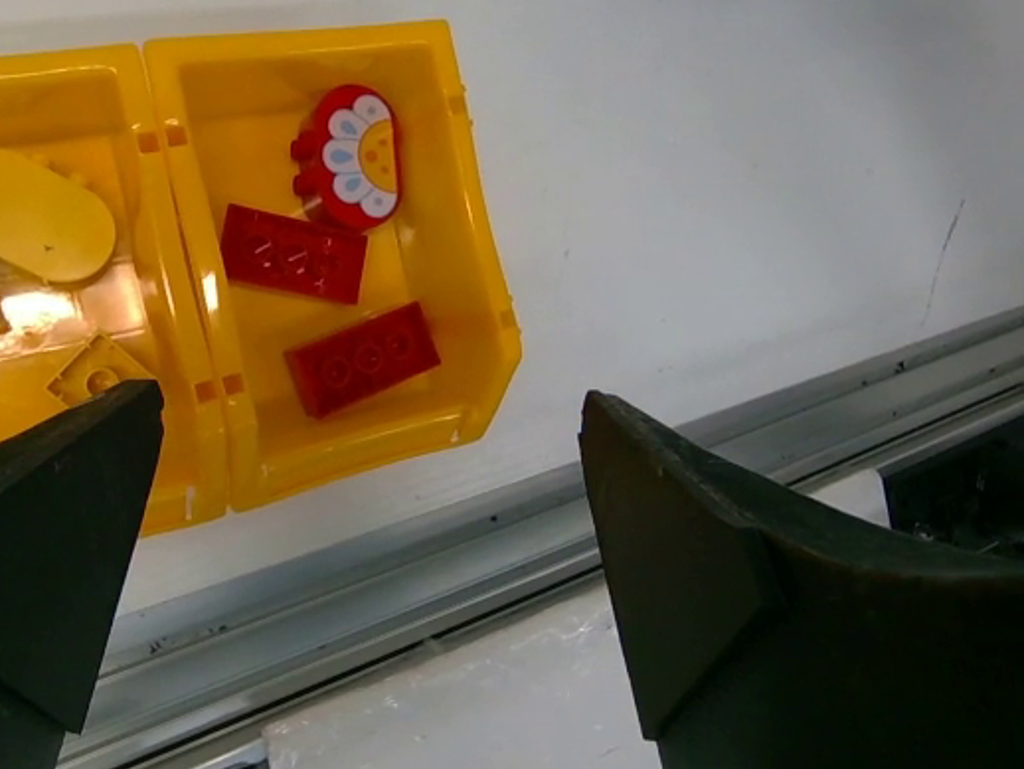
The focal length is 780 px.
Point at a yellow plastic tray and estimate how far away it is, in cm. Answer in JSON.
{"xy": [236, 97], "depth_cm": 31.5}
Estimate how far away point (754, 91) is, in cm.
46.7
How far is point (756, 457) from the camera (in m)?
0.471
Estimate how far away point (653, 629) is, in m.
0.106
